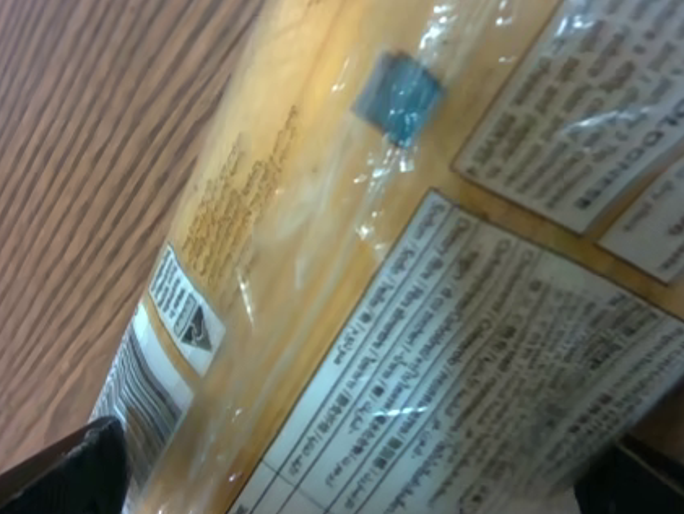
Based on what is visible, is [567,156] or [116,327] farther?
[116,327]

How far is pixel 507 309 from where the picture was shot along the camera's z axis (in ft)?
0.222

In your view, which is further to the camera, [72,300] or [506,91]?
[72,300]

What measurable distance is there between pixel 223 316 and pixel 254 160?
0.024 m

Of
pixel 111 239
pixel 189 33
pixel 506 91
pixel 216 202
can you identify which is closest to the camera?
pixel 506 91

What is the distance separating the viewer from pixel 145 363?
93 mm

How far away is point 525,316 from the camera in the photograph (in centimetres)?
6.8

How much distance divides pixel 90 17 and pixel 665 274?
0.417 ft

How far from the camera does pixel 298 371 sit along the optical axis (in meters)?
0.075

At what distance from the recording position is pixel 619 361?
7.2cm

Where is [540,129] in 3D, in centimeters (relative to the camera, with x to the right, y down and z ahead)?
(2.3, -1.5, 6.0)

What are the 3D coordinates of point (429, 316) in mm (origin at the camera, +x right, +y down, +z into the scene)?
(11, 8, 68)

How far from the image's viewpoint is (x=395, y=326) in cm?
6.9

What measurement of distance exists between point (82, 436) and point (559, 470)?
0.076 metres

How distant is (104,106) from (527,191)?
0.342ft

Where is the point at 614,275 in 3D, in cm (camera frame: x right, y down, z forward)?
(3.5, 0.2, 6.6)

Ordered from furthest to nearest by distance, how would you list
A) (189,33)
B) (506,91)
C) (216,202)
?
(189,33)
(216,202)
(506,91)

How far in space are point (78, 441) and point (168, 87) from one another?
75mm

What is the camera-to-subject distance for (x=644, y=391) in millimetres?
75

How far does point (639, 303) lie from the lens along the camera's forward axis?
0.068m

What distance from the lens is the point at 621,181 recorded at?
62 mm

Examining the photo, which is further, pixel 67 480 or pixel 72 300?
pixel 72 300

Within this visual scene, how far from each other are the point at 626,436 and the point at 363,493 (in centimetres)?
4.2
